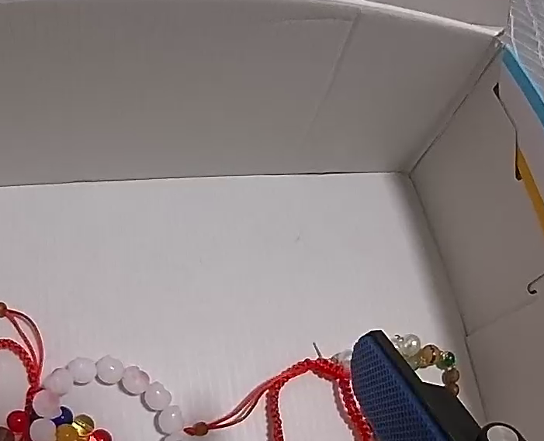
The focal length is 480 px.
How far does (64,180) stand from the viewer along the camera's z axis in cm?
23.3

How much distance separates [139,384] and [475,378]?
0.189 meters

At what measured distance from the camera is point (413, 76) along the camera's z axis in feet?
0.758

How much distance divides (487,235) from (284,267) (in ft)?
0.383

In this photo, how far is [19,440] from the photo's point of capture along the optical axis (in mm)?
161

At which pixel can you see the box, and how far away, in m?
[131,138], 0.220 m

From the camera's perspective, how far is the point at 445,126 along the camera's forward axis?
10.84 inches

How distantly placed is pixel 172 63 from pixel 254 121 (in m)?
0.058

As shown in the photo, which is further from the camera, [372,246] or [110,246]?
[372,246]

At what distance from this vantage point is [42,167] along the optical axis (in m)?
0.220

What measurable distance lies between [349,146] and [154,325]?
14.7 centimetres

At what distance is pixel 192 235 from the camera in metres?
0.244

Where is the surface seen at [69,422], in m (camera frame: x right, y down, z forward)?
(-0.080, 0.086, 0.173)

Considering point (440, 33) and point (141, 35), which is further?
point (440, 33)

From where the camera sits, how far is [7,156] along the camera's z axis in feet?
0.667

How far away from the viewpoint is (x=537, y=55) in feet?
1.868

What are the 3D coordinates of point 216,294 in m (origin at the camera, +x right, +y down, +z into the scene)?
(-0.027, 0.036, 0.231)

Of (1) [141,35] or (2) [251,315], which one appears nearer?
(1) [141,35]
